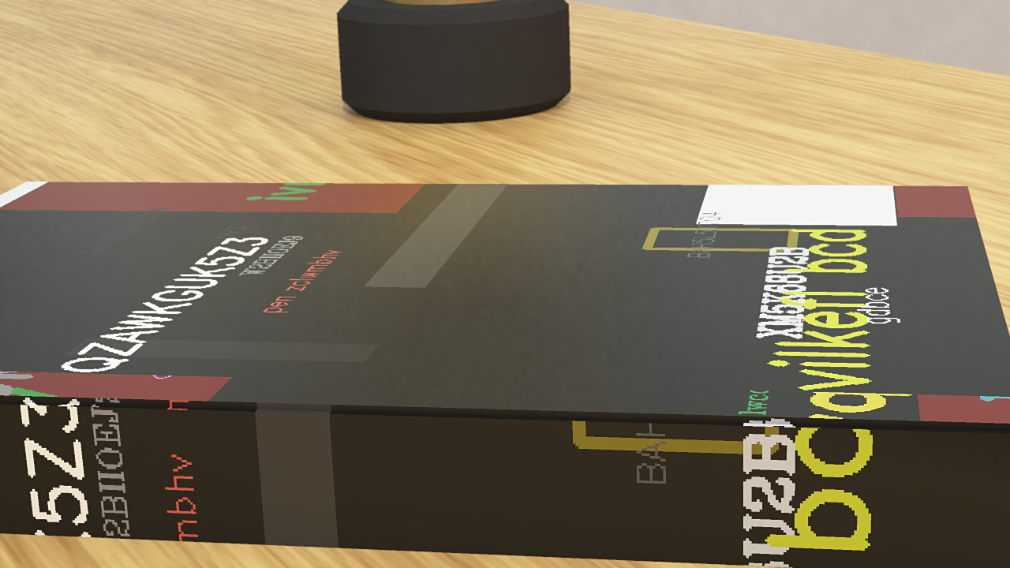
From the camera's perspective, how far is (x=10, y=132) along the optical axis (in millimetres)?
566

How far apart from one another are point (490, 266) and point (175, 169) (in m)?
0.213

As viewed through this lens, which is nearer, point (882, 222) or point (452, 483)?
point (452, 483)

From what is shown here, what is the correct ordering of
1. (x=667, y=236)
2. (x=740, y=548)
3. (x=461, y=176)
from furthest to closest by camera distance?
1. (x=461, y=176)
2. (x=667, y=236)
3. (x=740, y=548)

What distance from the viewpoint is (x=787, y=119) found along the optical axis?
0.539 meters

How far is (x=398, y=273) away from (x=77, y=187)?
10.7cm

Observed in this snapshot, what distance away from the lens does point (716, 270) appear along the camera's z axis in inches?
11.94

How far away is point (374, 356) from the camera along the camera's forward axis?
26.5 centimetres

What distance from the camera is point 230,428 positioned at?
9.75 inches

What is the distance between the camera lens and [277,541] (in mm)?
251

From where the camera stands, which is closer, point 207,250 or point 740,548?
point 740,548

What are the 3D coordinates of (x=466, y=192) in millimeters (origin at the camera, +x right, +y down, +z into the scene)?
(-8, -19, 367)

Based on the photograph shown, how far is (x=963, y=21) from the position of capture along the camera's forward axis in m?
3.011

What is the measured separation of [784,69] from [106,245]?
0.346 meters

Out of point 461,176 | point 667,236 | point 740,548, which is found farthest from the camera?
point 461,176

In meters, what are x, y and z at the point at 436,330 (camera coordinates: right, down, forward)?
(-0.010, 0.007, 0.276)

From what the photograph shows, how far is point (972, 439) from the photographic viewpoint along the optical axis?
229mm

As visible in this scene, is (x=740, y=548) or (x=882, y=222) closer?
(x=740, y=548)

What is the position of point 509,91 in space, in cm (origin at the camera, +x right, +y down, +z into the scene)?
(0.1, -5.9, 55.0)

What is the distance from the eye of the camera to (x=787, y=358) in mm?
257

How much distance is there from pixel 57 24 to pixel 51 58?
11.3cm

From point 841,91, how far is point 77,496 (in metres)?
0.379
